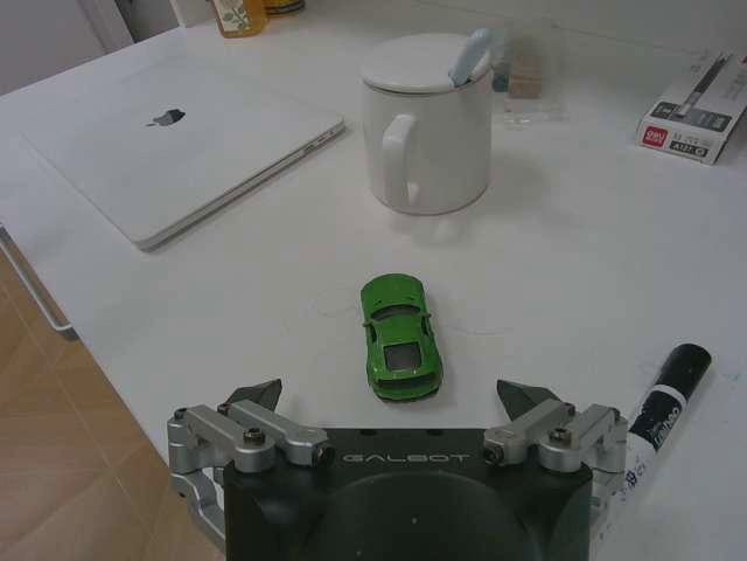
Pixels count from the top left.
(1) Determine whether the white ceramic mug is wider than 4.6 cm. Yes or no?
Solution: yes
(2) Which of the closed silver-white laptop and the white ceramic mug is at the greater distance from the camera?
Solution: the closed silver-white laptop
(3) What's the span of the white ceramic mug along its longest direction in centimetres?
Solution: roughly 12.1 cm
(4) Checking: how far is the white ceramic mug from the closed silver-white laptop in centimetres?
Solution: roughly 25.2 cm
